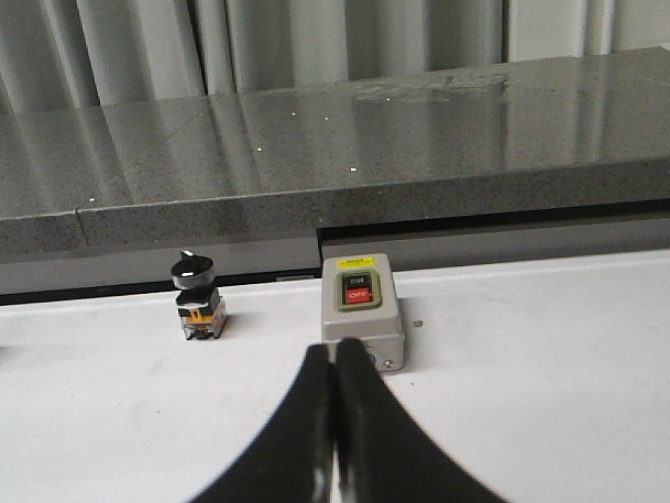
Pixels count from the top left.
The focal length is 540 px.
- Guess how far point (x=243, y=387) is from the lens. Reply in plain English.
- About 0.405m from the camera.
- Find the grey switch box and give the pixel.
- (x=362, y=313)
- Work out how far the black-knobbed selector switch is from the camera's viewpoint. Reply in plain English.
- Looks like 0.445m.
